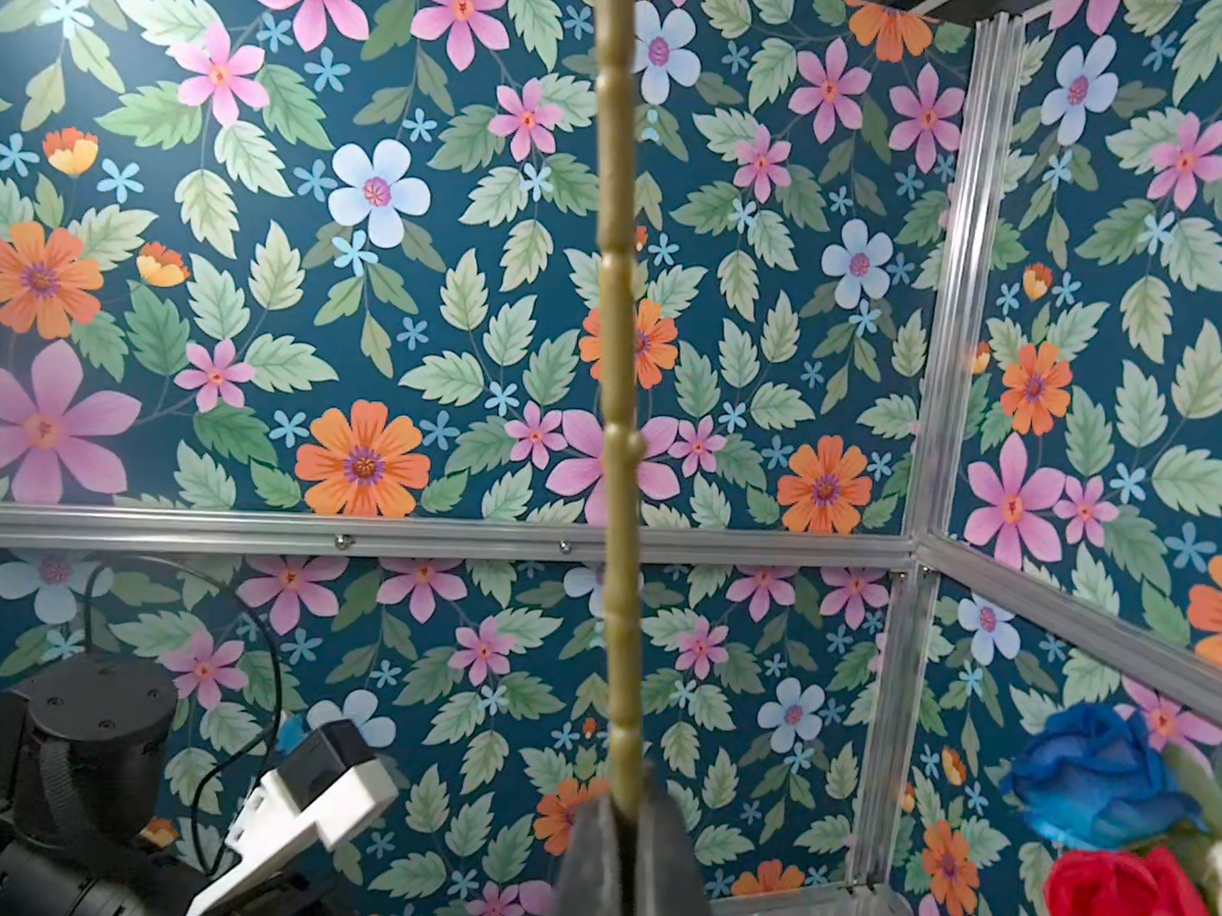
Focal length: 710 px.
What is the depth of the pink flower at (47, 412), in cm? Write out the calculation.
Actual size ~ 13.6 cm
Endpoints: (33, 503), (59, 341)
Size in pixels = sqrt((59 - 33)**2 + (503 - 341)**2) = 164 px
Depth = focal length * actual size / size in pixels = 710 * 13.6 / 164 = 58.9 cm
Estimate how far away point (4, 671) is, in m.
0.636
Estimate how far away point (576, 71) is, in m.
0.694
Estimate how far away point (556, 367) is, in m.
0.728
